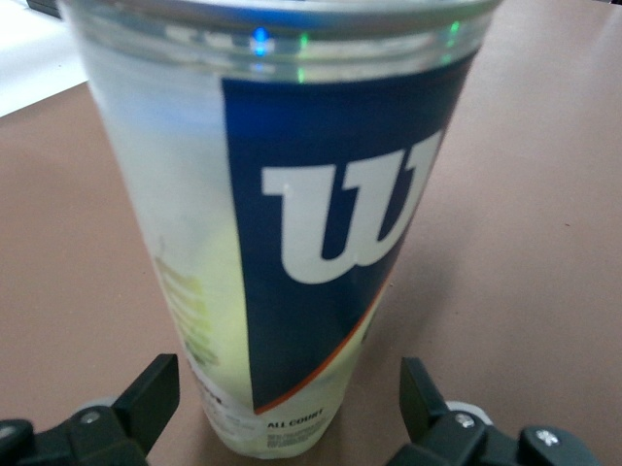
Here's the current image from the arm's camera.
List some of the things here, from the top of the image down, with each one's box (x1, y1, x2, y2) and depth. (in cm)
1. clear tennis ball can: [61, 0, 499, 458]; 7.2 cm
2. white paper: [0, 0, 86, 116]; 50.9 cm

